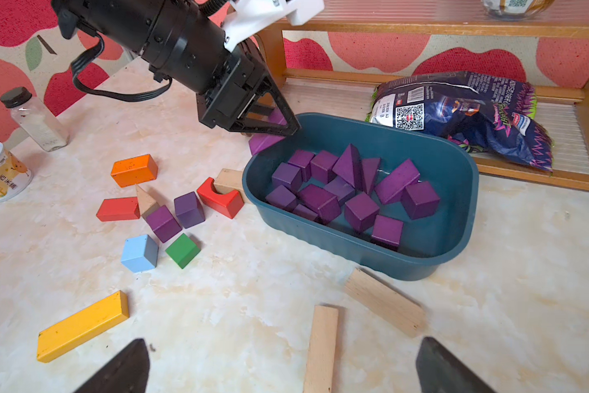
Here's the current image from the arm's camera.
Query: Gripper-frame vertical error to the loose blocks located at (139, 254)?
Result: 0.118 metres down
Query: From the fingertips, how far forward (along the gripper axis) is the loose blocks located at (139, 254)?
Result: 0.203 metres
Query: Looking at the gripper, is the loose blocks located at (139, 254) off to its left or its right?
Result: left
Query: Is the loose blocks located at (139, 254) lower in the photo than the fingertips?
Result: no
